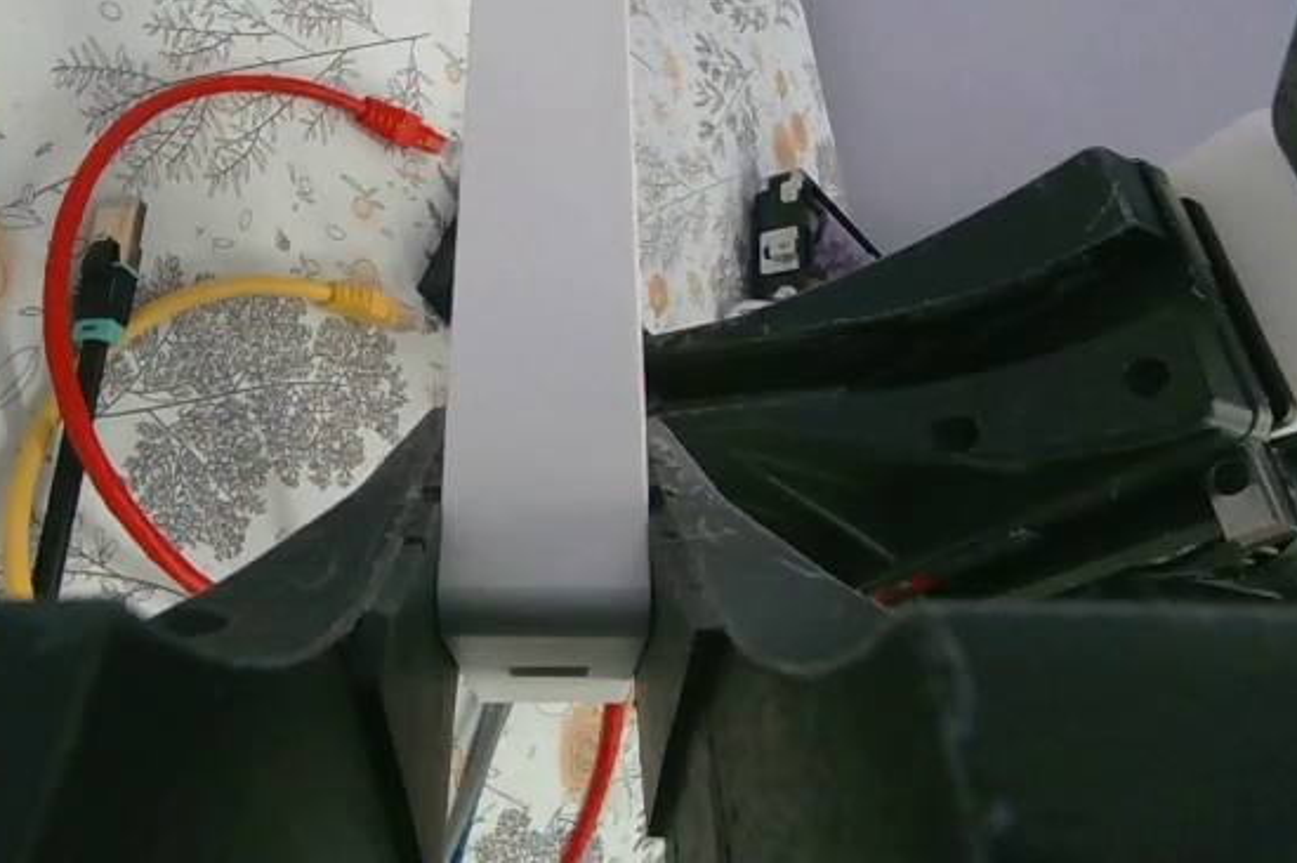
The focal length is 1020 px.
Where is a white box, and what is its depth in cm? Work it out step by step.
Pixel: (543, 201)
Opposite edges: (453, 319), (637, 319)
Size in pixels = 637 - 453 = 184 px
Real size ~ 2.2 cm
Depth = focal length * real size / size in pixels = 1020 * 2.2 / 184 = 12.2 cm
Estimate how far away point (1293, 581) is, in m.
0.217
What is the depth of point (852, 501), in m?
0.196
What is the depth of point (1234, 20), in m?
0.684
